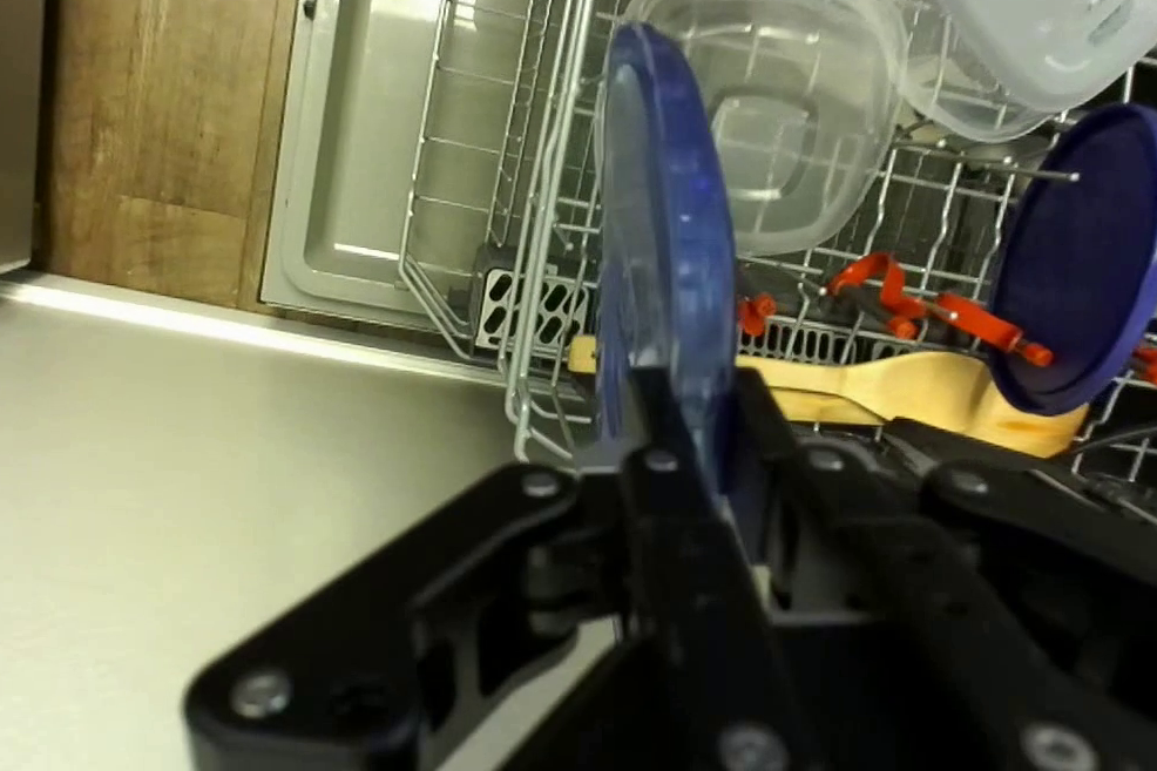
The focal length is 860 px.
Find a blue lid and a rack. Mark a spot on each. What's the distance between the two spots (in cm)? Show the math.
Blue lid: at (1078, 288), depth ≈ 49.2 cm
Rack: at (938, 191), depth ≈ 59.2 cm
Offset in the image plane ≈ 8.1 cm
Depth offset = 59.2 − 49.2 = 10.0 cm
Total distance = √(offset in the image plane² + depth offset²) = √(8.1² + 10.0²) = 12.9 cm
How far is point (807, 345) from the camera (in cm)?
61.2
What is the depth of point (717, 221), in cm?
16.9
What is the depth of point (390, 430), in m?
0.834
